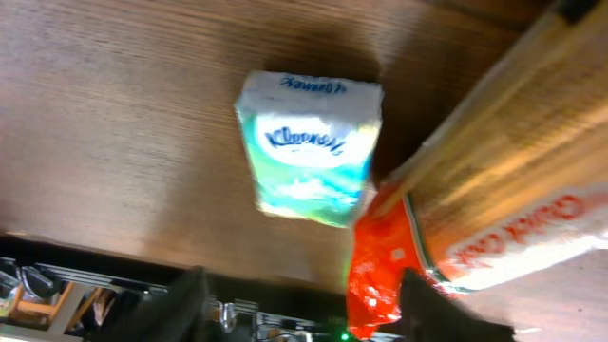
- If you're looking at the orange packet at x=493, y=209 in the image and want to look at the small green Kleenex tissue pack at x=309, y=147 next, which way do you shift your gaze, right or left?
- left
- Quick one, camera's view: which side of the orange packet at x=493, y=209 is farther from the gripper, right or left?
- right
